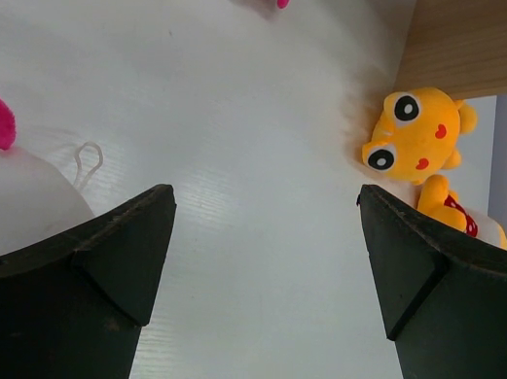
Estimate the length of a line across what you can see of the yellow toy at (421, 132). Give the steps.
Physical span ≈ 10.8 cm
Endpoints: (400, 179), (441, 91)
Span in the image = √((441 − 400)² + (179 − 91)²) = 97 px
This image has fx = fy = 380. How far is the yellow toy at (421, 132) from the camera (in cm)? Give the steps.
Depth = focal length × physical span ÷ span in the image = 380 × 10.8 ÷ 97 = 42.3 cm
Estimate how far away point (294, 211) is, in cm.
37.1
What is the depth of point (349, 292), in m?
0.427
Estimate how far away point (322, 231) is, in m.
0.398
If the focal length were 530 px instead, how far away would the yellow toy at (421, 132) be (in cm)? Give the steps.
Depth = focal length × physical span ÷ span in the image = 530 × 10.8 ÷ 97 = 59.0 cm
